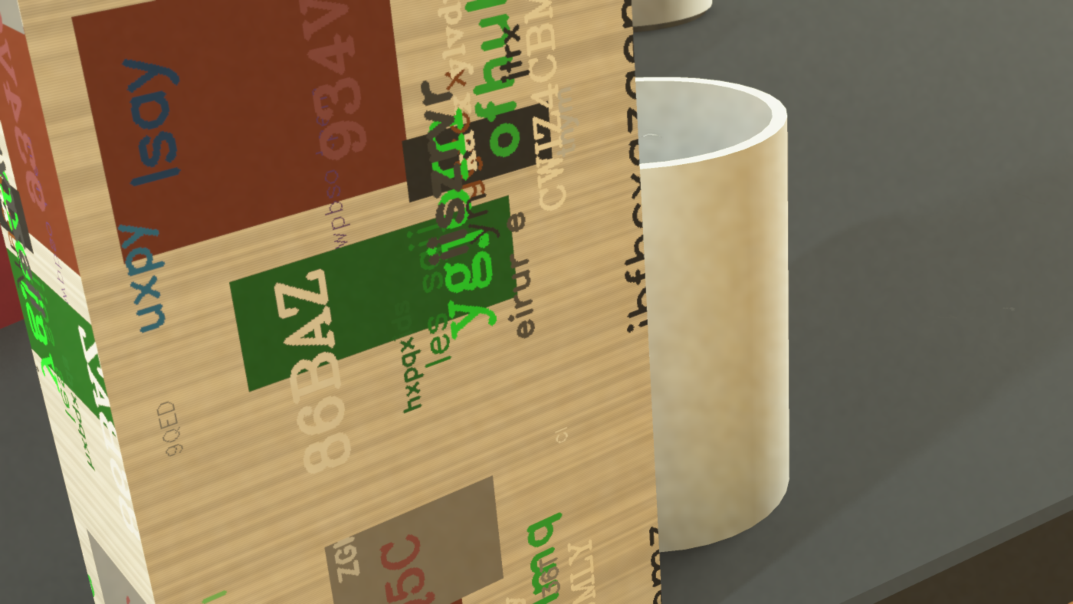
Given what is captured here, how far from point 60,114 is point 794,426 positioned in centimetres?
22.1

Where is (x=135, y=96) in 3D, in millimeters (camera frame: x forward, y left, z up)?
(185, 52, 27)

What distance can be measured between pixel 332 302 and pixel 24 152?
48mm

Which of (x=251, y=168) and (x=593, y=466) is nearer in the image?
(x=251, y=168)

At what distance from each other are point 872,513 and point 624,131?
12.6cm

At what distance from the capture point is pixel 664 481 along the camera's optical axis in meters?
0.301

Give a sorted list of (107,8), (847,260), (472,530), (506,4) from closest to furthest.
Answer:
(107,8)
(506,4)
(472,530)
(847,260)

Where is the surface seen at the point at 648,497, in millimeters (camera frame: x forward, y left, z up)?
(264, -21, -37)

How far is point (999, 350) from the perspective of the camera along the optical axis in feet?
1.253

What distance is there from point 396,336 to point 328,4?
0.053 meters

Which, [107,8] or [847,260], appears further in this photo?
[847,260]

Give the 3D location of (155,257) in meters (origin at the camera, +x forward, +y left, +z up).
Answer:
(0.193, 0.052, 0.006)

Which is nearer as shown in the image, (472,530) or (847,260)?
(472,530)

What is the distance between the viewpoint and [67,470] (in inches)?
9.19

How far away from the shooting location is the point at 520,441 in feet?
0.793

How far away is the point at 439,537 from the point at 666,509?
80 millimetres

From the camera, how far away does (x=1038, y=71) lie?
24.26 inches

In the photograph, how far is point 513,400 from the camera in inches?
9.37

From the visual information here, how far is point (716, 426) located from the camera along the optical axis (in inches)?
11.77

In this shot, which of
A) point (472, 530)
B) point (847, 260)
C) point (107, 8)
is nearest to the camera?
point (107, 8)

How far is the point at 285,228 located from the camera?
203mm

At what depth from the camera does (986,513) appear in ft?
1.024
